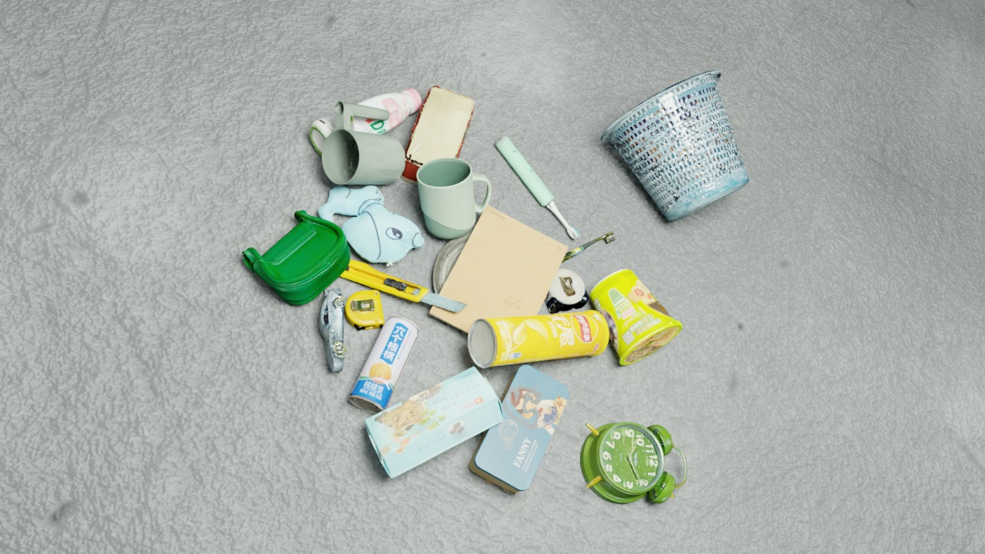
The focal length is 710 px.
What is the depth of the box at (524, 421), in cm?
100.0
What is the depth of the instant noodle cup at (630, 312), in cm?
110.8
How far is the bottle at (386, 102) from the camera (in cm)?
116.5
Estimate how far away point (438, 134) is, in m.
1.139
